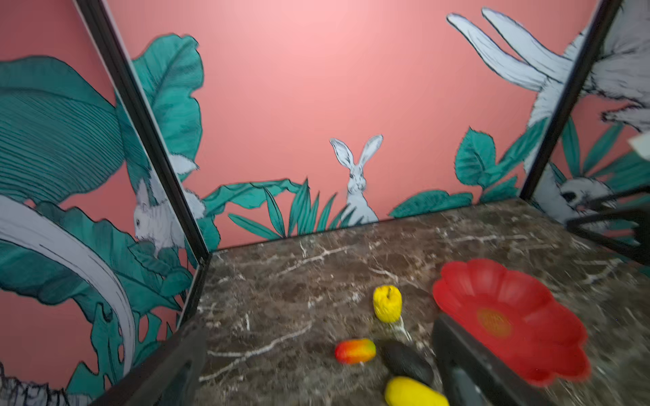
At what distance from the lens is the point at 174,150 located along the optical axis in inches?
23.73

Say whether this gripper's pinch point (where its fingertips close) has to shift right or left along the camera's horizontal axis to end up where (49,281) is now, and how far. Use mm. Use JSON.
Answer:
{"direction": "left", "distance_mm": 365}

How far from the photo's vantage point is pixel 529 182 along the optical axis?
0.826m

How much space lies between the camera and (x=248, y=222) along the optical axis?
0.739m

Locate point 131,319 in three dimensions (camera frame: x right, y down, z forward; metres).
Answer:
(-0.358, 0.222, 0.436)

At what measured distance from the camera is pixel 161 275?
54.7cm

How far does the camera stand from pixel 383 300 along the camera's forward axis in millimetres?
491

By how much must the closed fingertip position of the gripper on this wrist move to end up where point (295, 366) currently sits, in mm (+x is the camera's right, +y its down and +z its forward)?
(-47, 267, 360)

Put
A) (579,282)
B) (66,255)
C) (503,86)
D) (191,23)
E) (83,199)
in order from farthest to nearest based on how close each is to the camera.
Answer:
1. (503,86)
2. (579,282)
3. (191,23)
4. (83,199)
5. (66,255)

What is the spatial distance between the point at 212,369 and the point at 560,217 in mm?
1087

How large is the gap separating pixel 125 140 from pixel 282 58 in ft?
1.282

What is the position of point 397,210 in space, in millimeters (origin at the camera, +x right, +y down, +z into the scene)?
(281, 48, 820)

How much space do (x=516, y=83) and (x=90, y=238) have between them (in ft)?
3.494

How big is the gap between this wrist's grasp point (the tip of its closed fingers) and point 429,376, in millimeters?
438

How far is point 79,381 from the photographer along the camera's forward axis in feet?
1.073

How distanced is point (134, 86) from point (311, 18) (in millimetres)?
425

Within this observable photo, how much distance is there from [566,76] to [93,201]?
1.205 metres

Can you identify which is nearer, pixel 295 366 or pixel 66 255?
pixel 66 255

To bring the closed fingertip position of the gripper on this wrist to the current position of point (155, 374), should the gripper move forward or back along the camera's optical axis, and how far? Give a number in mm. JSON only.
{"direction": "back", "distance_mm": 30}

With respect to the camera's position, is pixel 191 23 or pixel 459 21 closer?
pixel 191 23

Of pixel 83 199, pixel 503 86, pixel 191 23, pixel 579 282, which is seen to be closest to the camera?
pixel 83 199

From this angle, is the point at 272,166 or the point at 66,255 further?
the point at 272,166

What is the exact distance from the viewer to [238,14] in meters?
0.496

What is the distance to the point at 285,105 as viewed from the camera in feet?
1.964

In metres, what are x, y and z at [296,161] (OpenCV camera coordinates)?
(-0.070, -0.094, 0.676)

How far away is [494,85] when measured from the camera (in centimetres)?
65.9

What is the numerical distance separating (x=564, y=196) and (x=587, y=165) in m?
0.108
